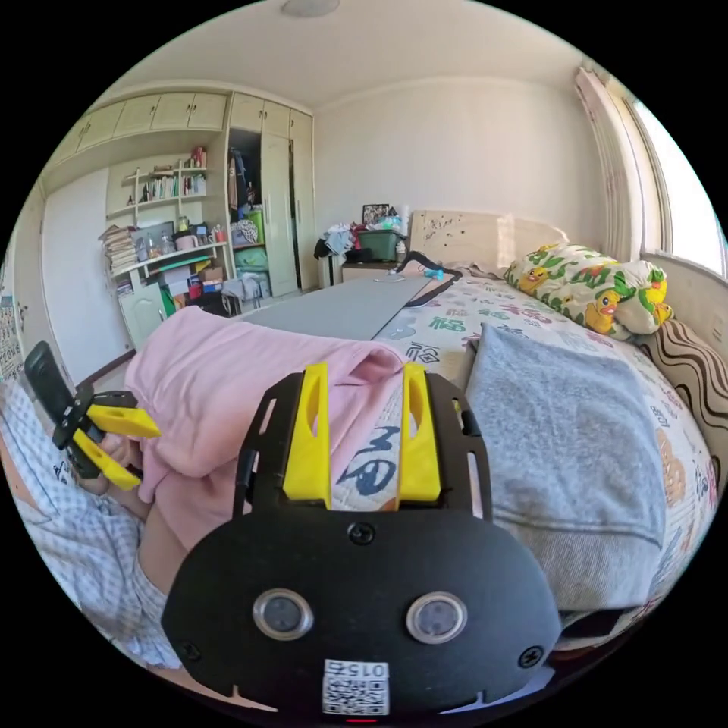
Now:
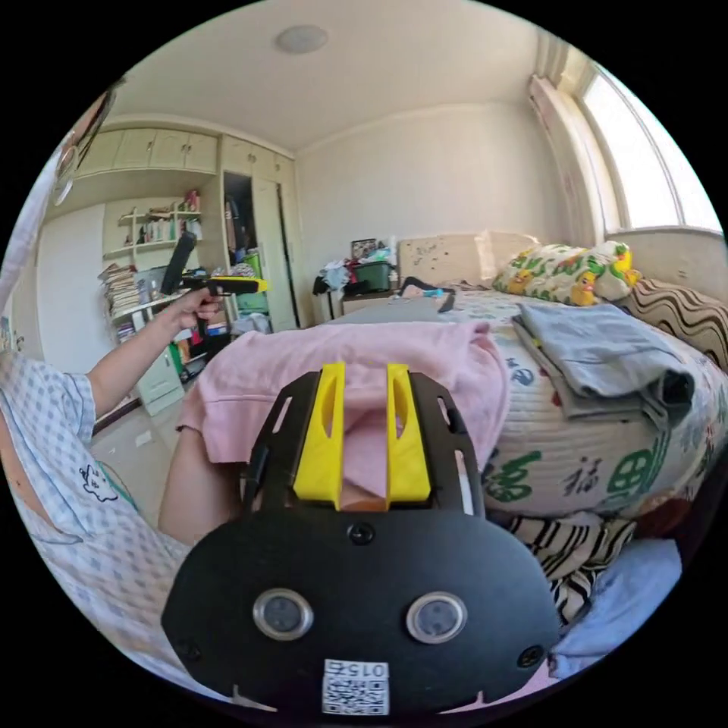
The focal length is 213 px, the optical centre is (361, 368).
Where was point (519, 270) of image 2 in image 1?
[535, 266]
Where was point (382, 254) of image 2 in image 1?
[391, 223]
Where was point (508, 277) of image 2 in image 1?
[521, 272]
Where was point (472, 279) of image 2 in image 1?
[485, 264]
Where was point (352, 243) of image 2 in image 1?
[363, 207]
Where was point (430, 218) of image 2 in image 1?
[451, 190]
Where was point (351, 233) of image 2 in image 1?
[365, 195]
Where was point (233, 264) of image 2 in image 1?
[235, 221]
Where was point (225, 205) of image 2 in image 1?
[229, 163]
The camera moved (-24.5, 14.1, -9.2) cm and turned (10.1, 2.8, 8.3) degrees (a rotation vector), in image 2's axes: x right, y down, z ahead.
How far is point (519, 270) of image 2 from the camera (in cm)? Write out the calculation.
Match in image 1: (535, 266)
Lens distortion: too large to triangulate
Estimated depth ~ 138.5 cm
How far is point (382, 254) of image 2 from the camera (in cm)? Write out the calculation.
Match in image 1: (391, 223)
Lens distortion: too large to triangulate
Estimated depth ~ 242.6 cm
